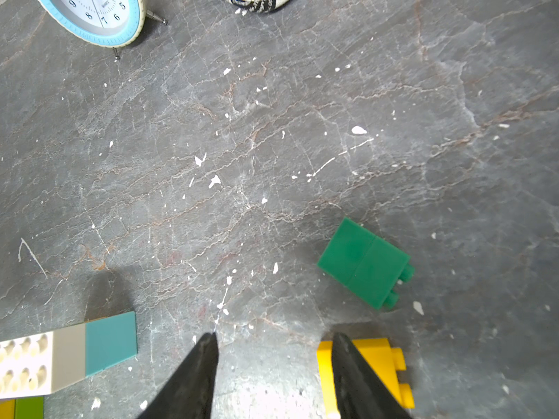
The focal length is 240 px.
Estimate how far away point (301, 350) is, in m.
0.146
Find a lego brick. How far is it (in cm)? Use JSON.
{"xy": [111, 332], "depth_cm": 17.4}
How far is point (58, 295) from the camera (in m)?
0.229
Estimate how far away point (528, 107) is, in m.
0.126
